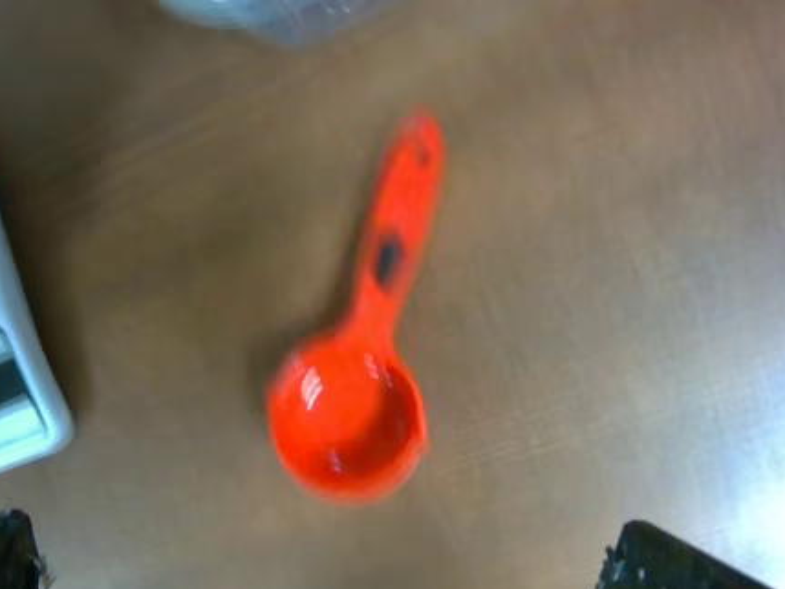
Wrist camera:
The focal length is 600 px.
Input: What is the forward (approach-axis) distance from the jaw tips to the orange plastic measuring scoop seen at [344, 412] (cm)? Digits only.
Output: 14.3
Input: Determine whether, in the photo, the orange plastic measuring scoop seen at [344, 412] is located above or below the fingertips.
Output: above
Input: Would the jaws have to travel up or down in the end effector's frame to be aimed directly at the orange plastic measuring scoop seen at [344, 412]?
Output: down
